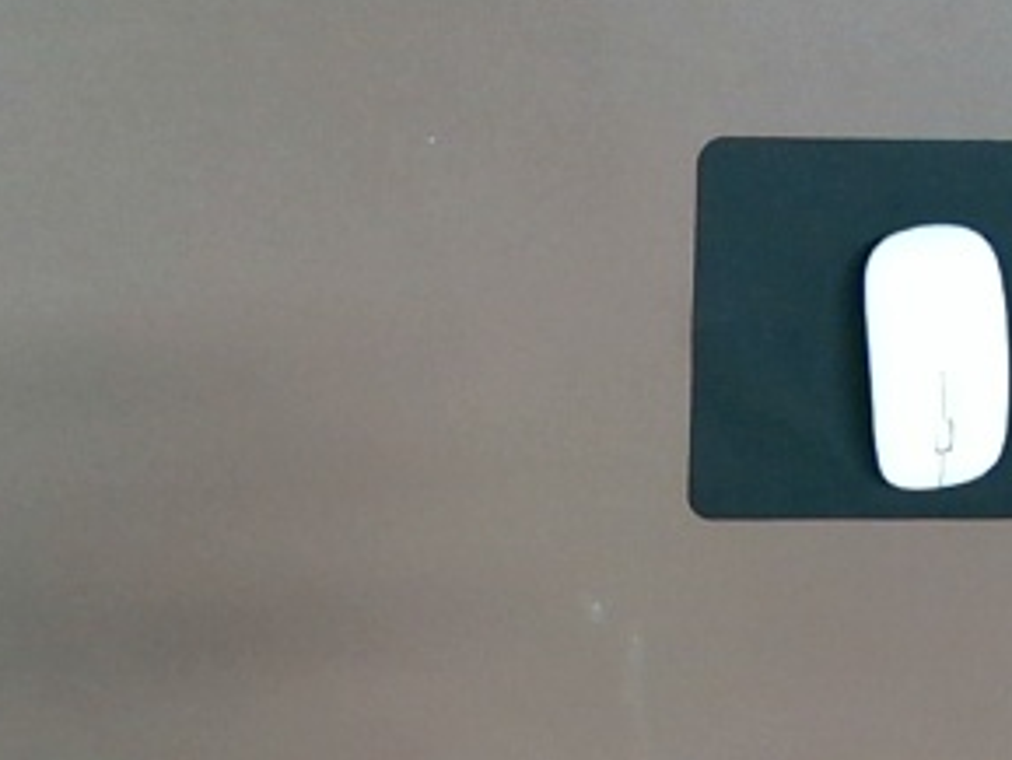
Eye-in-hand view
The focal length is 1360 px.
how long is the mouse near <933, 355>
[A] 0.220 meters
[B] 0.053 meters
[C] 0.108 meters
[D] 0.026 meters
C
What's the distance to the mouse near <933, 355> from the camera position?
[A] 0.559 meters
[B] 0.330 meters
A
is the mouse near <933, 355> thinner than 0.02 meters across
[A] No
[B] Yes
A
